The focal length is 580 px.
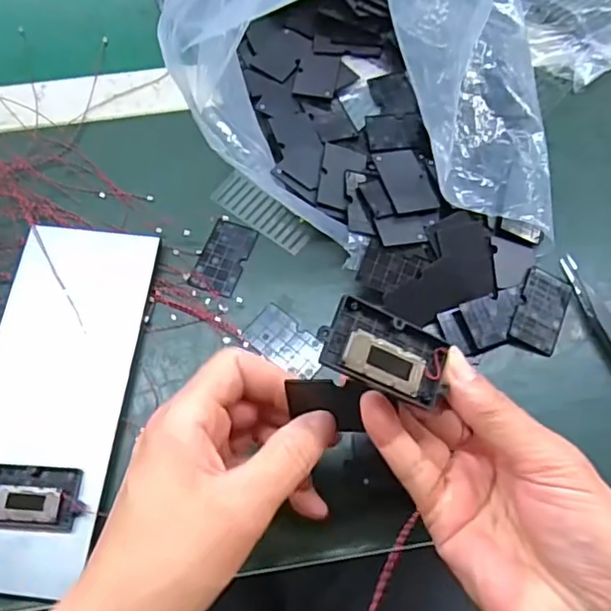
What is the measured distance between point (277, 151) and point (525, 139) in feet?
0.52

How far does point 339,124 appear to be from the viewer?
39.8cm

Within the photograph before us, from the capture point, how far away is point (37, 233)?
363 mm

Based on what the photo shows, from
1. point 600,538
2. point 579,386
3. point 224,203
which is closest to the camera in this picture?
point 600,538

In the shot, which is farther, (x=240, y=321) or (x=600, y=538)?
(x=240, y=321)

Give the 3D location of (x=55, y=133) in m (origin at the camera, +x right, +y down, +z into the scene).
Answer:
(-0.170, -0.118, 0.399)

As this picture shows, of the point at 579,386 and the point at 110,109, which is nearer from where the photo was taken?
the point at 579,386

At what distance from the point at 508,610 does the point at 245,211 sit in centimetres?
26.3

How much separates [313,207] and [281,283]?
0.05 m

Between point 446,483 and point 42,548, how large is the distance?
20.3 centimetres

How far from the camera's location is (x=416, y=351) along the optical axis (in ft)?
0.80

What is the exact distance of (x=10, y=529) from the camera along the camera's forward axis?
296 mm

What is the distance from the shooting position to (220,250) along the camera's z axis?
0.37 metres

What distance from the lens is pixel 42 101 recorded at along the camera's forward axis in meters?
0.41

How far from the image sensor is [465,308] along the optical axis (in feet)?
1.12

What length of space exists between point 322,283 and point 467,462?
0.14 meters

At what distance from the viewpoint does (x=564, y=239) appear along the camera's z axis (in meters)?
0.37

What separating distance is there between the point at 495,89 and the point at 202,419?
0.28 meters

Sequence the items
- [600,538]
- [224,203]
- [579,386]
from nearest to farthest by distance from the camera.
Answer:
[600,538] < [579,386] < [224,203]

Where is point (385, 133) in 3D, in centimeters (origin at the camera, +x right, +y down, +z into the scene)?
(5.4, -11.7, 39.8)

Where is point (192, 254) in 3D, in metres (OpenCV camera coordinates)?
(-0.070, -0.032, 0.363)

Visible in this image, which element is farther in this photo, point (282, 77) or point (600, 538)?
point (282, 77)

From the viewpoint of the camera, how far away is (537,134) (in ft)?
1.23
